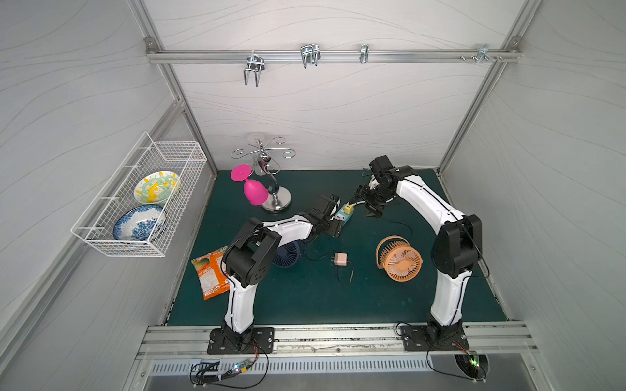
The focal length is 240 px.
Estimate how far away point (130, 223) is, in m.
0.628
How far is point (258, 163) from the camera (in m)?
0.924
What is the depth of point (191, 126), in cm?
103.0
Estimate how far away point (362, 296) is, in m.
0.848
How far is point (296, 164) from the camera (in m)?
1.227
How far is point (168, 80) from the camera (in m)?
0.880
